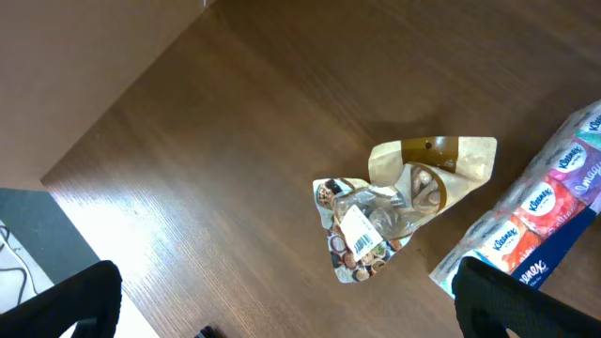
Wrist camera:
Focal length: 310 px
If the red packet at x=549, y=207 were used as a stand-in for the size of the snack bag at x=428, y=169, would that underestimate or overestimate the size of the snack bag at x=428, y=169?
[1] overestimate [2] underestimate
2
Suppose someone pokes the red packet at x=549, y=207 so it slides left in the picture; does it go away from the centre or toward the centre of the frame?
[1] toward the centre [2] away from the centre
1
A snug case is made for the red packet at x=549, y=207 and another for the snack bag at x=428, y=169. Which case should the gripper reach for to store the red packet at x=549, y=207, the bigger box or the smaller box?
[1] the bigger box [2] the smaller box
2
